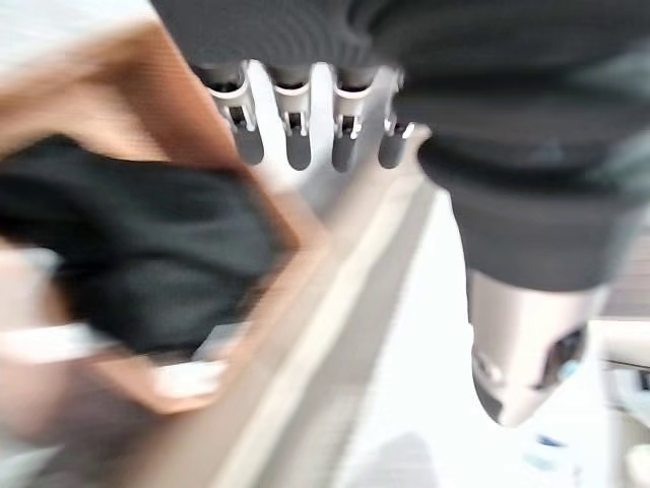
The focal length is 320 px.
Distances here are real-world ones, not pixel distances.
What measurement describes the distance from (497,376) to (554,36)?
14.1 centimetres

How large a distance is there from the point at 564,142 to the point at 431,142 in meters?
0.027

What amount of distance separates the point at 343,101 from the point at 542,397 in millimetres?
164

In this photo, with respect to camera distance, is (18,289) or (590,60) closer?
(590,60)

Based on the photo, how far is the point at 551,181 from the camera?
5.7cm

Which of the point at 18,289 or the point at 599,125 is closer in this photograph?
the point at 599,125

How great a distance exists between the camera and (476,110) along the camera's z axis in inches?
2.09

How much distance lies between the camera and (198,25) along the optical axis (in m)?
0.065

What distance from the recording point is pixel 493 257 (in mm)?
88

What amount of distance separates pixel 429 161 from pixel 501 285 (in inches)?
2.12

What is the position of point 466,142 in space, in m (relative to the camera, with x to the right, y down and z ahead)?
(0.027, -0.024, 0.063)

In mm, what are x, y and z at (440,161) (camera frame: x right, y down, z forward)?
(23, -22, 69)

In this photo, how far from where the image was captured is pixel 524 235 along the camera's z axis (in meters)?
0.068

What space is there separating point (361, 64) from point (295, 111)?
103 mm

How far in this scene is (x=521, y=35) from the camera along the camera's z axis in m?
0.043

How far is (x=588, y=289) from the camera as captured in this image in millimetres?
87

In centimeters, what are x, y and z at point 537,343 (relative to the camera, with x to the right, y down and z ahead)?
(7.5, 3.0, 11.7)

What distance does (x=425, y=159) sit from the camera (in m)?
0.072

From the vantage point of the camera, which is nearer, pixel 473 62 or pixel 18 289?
pixel 473 62

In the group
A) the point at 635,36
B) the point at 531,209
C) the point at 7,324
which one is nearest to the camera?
the point at 635,36

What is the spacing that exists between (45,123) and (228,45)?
310mm

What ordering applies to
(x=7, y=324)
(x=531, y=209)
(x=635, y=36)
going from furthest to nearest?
(x=7, y=324), (x=531, y=209), (x=635, y=36)

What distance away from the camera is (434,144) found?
7.0 cm
